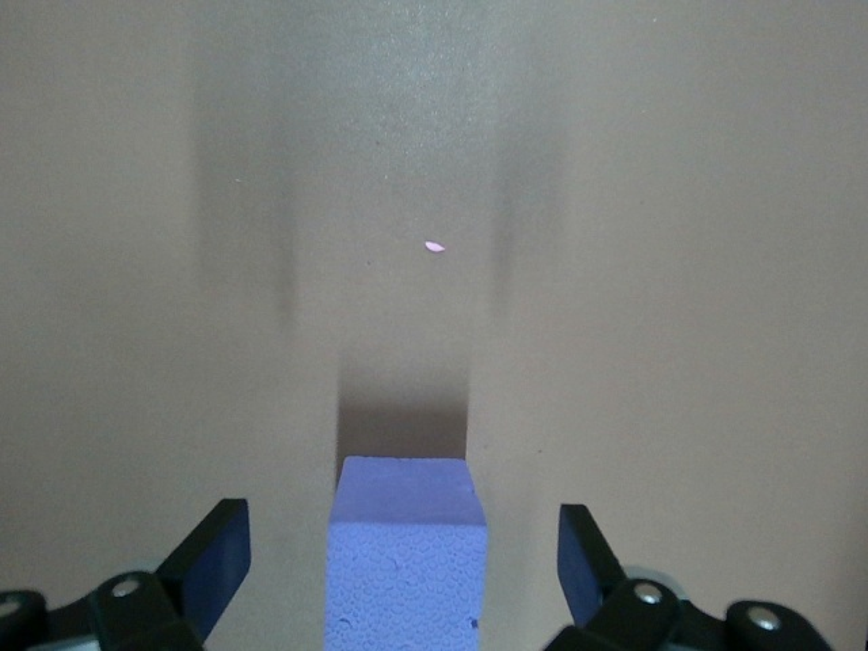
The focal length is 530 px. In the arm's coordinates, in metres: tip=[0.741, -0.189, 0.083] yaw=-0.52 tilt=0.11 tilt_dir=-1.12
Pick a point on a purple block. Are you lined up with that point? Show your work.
Purple block: pixel (408, 532)
Spot straight below the gripper: (400, 434)
Offset right in the image ~ 0.001 m
Offset up in the image ~ -0.016 m
Image right, in the arm's axes = (cos(yaw), sin(yaw)) = (cos(-0.52), sin(-0.52)) = (0.868, -0.497)
Image up, in the arm's axes = (-sin(yaw), cos(yaw)) = (0.497, 0.868)
Move = offset right * image right + offset up * image up = 0.001 * (0.868, -0.497) + (-0.016) * (0.497, 0.868) = (-0.007, -0.014) m
Target = tip + move = (0.741, -0.189) + (-0.007, -0.014) = (0.734, -0.203) m
Length of the move = sqrt((-0.007)**2 + (-0.014)**2) = 0.016 m
Lined up (within 0.02 m)? 0.016 < 0.02, so yes
